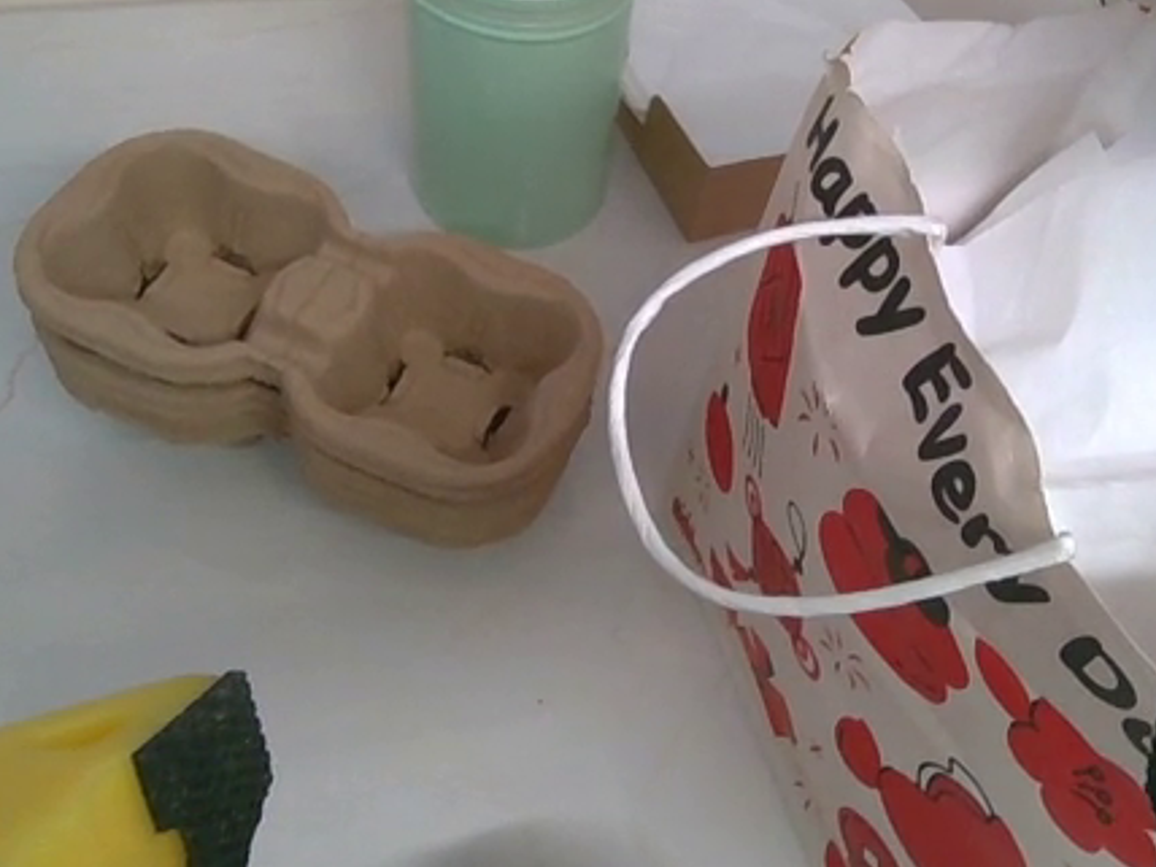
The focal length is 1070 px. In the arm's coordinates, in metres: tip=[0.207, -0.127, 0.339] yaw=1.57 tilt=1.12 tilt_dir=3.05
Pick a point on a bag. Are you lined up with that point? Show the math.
Bag: pixel (927, 630)
Where the gripper would land if lowered vertically: below the image
Offset right in the image ≈ 0.082 m
Offset up in the image ≈ 0.071 m
Image right, in the arm's axes = (cos(yaw), sin(yaw)) = (cos(1.57), sin(1.57)) = (0.001, 1.000)
Image up, in the arm's axes = (-sin(yaw), cos(yaw)) = (-1.000, 0.001)
Move = offset right * image right + offset up * image up = 0.082 * (0.001, 1.000) + 0.071 * (-1.000, 0.001) = (-0.071, 0.082) m
Target = tip + move = (0.207, -0.127) + (-0.071, 0.082) = (0.136, -0.045) m
Distance to move = sqrt((-0.071)^2 + 0.082^2) = 0.108 m
Lined up (within 0.02 m)? 0.108 >= 0.02, so no
